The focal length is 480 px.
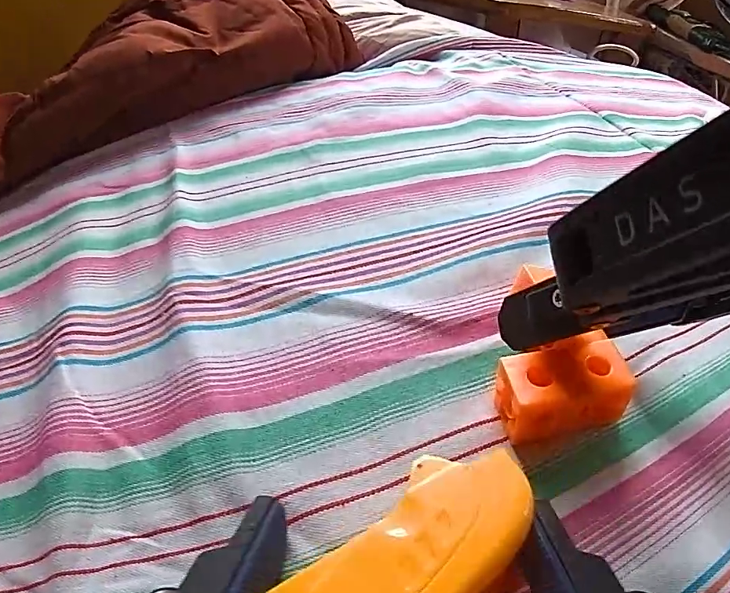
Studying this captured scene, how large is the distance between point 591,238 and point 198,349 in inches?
5.17

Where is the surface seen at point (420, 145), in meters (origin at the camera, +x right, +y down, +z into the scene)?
(0.033, -0.095, 0.289)

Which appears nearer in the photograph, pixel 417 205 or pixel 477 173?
pixel 417 205

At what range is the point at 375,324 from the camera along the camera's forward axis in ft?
0.570

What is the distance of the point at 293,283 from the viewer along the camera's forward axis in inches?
7.51

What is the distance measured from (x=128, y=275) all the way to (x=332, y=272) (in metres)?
0.094

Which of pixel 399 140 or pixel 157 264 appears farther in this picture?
pixel 399 140

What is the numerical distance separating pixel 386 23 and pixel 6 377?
524 mm

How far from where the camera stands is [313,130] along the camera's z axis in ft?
1.004

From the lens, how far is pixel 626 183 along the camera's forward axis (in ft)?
0.241

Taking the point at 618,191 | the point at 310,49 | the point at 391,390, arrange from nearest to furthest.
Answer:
the point at 618,191, the point at 391,390, the point at 310,49

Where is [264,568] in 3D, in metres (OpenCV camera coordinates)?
(-0.024, 0.059, 0.093)

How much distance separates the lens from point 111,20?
1.489 ft

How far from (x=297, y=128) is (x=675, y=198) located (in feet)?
0.927

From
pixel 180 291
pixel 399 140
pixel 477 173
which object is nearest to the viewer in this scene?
pixel 180 291

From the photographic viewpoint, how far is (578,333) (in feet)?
0.422

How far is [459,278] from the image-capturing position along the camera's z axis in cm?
19.3

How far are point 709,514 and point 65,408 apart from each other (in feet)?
0.709

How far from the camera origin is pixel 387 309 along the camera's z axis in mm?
179

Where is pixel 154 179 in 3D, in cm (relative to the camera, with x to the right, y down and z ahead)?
(-12.7, -7.5, 26.7)

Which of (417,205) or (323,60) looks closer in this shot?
(417,205)

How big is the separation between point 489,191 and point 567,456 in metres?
0.159

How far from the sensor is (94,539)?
109mm
